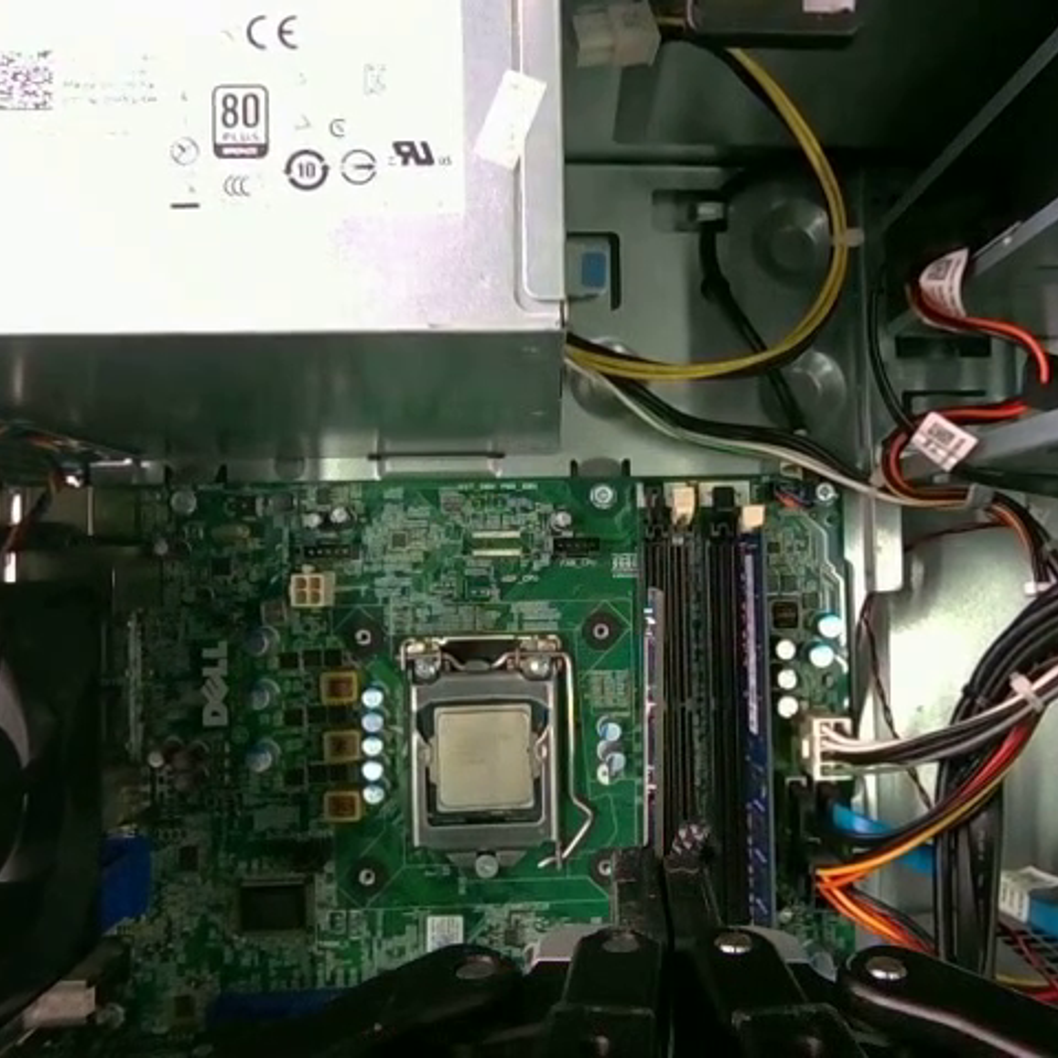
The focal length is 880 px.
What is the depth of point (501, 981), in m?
0.102
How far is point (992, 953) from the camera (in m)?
0.225
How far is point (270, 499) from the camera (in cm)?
27.5
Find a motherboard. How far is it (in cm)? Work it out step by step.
Position in the image: (411, 699)
Endpoints: (138, 762), (799, 748)
Span in pixels = √((799 − 138)² + (762 − 748)²) = 661 px
Actual span ≈ 20.6 cm
Distance from the camera = focal length × actual span ÷ span in pixels = 880 × 20.6 ÷ 661 = 27.4 cm
